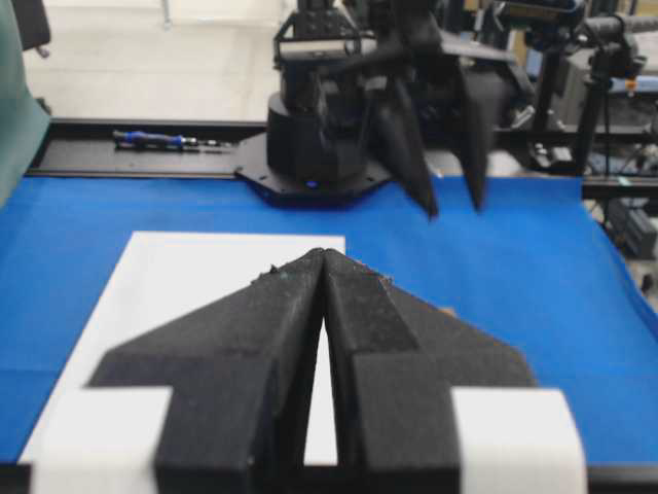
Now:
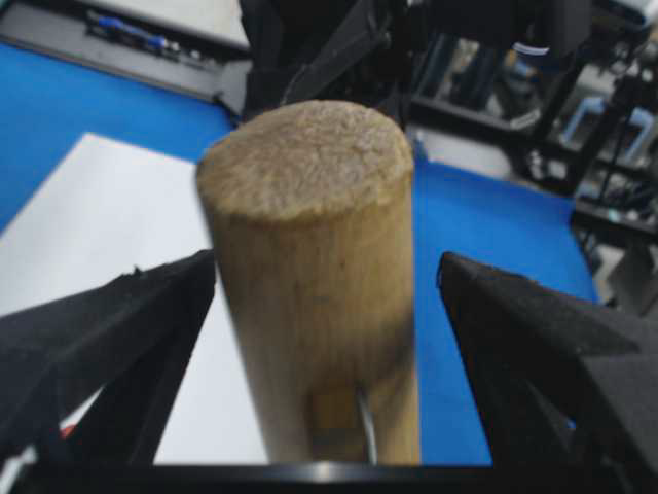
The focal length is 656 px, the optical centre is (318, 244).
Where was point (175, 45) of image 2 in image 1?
[193, 139]
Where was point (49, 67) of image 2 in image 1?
[92, 186]
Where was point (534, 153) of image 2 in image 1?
[538, 145]
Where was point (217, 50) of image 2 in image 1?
[230, 134]
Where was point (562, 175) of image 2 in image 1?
[568, 157]
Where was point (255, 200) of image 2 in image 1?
moved
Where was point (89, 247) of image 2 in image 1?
[156, 322]
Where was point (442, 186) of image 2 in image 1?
[455, 196]
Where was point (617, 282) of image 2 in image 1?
out of view
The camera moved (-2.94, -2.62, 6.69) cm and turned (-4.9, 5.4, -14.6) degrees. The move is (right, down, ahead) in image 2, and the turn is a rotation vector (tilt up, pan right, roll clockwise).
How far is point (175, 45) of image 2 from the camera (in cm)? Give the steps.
Same point in image 1: (193, 139)
Lens distortion: small
With the camera's turn undone = (193, 139) rotated by (4.9, -5.4, 14.6) degrees = (164, 41)
Disparity in x = 164 - 175 = -11 px
Pixels from centre = 164 - 318 = -154 px
Depth = (focal length × move right - pixels from centre × move ahead) / disparity = (656 × (-2.94) - (-154) × 6.69) / (-11) = (-1928.64 - (-1030.26)) / (-11) = -898.38 / (-11) = 81.7 cm
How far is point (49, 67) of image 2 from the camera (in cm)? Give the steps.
Same point in image 1: (92, 186)
Lens distortion: small
With the camera's turn undone = (92, 186) rotated by (4.9, -5.4, 14.6) degrees = (48, 60)
Disparity in y = 60 - 67 = -7 px, too small to triangulate
Depth by eye ≈ 68.2 cm
